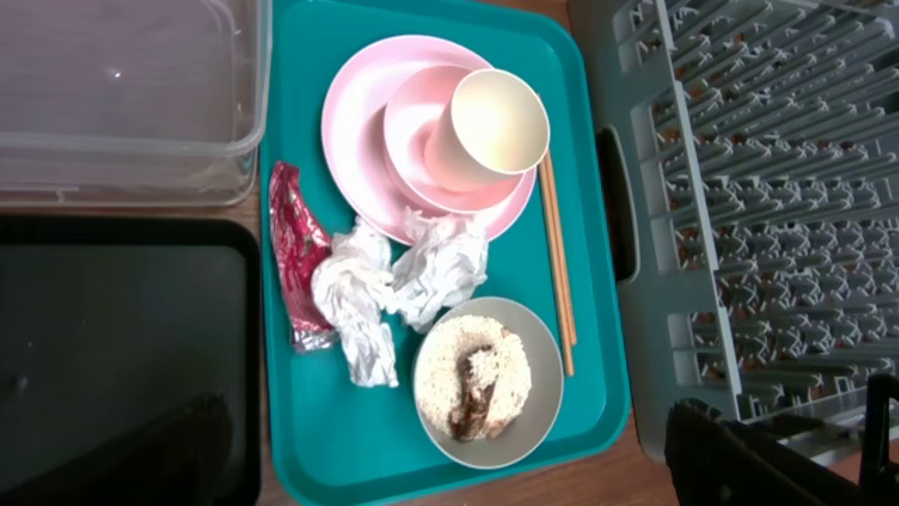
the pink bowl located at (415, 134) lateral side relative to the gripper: Left.
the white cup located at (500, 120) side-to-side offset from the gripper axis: 35mm to the right.
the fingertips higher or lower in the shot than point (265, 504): Higher.
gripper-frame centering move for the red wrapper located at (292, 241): 109mm to the left, 58mm down.
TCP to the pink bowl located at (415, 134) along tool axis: 312mm.
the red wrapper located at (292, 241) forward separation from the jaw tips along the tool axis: 215mm.
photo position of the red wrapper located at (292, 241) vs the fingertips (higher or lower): Higher.
